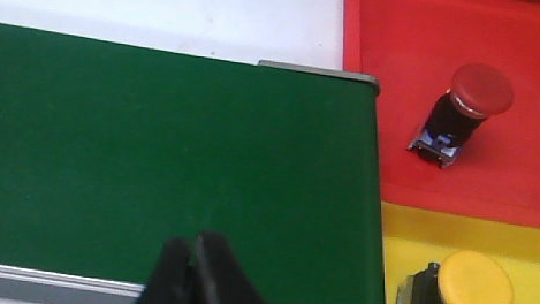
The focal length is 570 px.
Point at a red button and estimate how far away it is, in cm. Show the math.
Position in the image: (483, 88)
Endpoints: (456, 71), (509, 106)
Size in the image = √((509 − 456)² + (106 − 71)²) = 64 px
Physical size ≈ 3.8 cm
Distance = focal length × physical size / size in the image = 570 × 3.8 / 64 = 33.8 cm
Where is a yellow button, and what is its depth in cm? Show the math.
Position in the image: (474, 286)
Endpoints: (439, 286), (511, 286)
Size in the image = 511 − 439 = 72 px
Physical size ≈ 3.7 cm
Distance = focal length × physical size / size in the image = 570 × 3.7 / 72 = 29.3 cm
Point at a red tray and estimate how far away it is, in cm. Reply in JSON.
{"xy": [433, 6], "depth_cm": 49.5}
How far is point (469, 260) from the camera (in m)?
0.30
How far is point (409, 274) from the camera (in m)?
0.37
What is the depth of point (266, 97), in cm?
34.6
